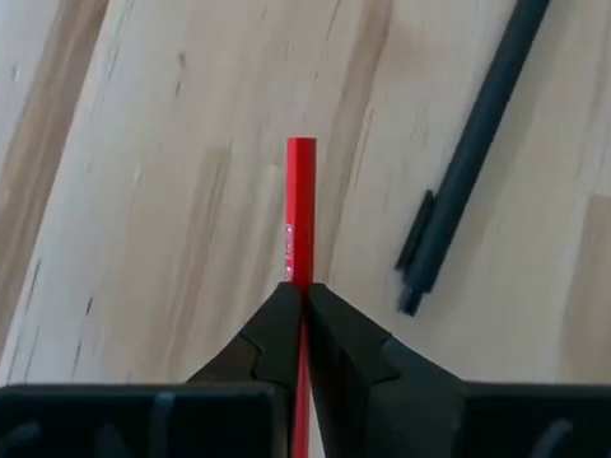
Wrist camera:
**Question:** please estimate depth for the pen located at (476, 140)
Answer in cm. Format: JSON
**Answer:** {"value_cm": 15.6}

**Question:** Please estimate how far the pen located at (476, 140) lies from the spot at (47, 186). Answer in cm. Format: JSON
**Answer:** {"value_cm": 15.5}

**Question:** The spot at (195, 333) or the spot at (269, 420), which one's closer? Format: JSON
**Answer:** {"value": "spot at (269, 420)"}

